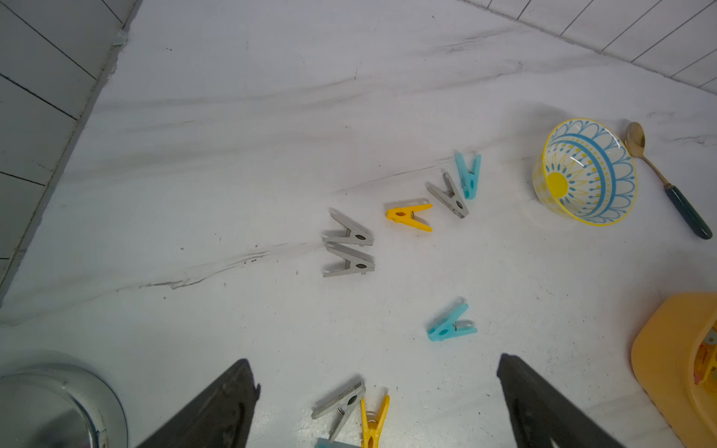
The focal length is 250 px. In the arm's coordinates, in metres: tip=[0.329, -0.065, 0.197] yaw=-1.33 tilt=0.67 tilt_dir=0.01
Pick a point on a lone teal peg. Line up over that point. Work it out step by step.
Lone teal peg: pixel (450, 327)
Where the gripper would land: (338, 306)
Offset right in the image ≈ 0.122 m
Offset up in the image ≈ -0.022 m
Image right, in the arm's axes = (cos(yaw), sin(yaw)) = (cos(-1.33), sin(-1.33)) = (0.238, -0.971)
Image up, in the arm's axes = (-sin(yaw), cos(yaw)) = (0.971, 0.238)
Move = offset right × image right + offset up × image up = 0.122 × (0.238, -0.971) + (-0.022) × (0.971, 0.238) = (0.008, -0.124) m
Goal = tip + move = (0.329, -0.065) + (0.008, -0.124) = (0.337, -0.189) m
Distance to move = √(0.008² + (-0.124)²) = 0.124 m
Lined up already (within 0.02 m)? 0.124 ≥ 0.02, so no
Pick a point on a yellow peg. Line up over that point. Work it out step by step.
Yellow peg: pixel (372, 419)
Where the gripper would land: (338, 306)
Offset right in the image ≈ 0.036 m
Offset up in the image ≈ -0.105 m
Image right, in the arm's axes = (cos(yaw), sin(yaw)) = (cos(-1.33), sin(-1.33)) = (0.238, -0.971)
Image up, in the arm's axes = (-sin(yaw), cos(yaw)) = (0.971, 0.238)
Move = offset right × image right + offset up × image up = 0.036 × (0.238, -0.971) + (-0.105) × (0.971, 0.238) = (-0.093, -0.060) m
Goal = tip + move = (0.329, -0.065) + (-0.093, -0.060) = (0.236, -0.125) m
Distance to move = √((-0.093)² + (-0.060)²) = 0.111 m
Lined up already (within 0.02 m)? 0.111 ≥ 0.02, so no
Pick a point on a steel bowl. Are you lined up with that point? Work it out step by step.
Steel bowl: pixel (77, 392)
Where the gripper would land: (338, 306)
Offset right in the image ≈ -0.218 m
Offset up in the image ≈ -0.056 m
Image right, in the arm's axes = (cos(yaw), sin(yaw)) = (cos(-1.33), sin(-1.33)) = (0.238, -0.971)
Image up, in the arm's axes = (-sin(yaw), cos(yaw)) = (0.971, 0.238)
Move = offset right × image right + offset up × image up = -0.218 × (0.238, -0.971) + (-0.056) × (0.971, 0.238) = (-0.106, 0.198) m
Goal = tip + move = (0.329, -0.065) + (-0.106, 0.198) = (0.223, 0.133) m
Distance to move = √((-0.106)² + 0.198²) = 0.225 m
Lined up (within 0.02 m)? 0.225 ≥ 0.02, so no
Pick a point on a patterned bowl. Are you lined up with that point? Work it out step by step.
Patterned bowl: pixel (617, 170)
Where the gripper would land: (338, 306)
Offset right in the image ≈ 0.330 m
Offset up in the image ≈ 0.146 m
Image right, in the arm's axes = (cos(yaw), sin(yaw)) = (cos(-1.33), sin(-1.33)) = (0.238, -0.971)
Image up, in the arm's axes = (-sin(yaw), cos(yaw)) = (0.971, 0.238)
Move = offset right × image right + offset up × image up = 0.330 × (0.238, -0.971) + 0.146 × (0.971, 0.238) = (0.220, -0.286) m
Goal = tip + move = (0.329, -0.065) + (0.220, -0.286) = (0.549, -0.351) m
Distance to move = √(0.220² + (-0.286)²) = 0.361 m
Lined up (within 0.02 m)? 0.361 ≥ 0.02, so no
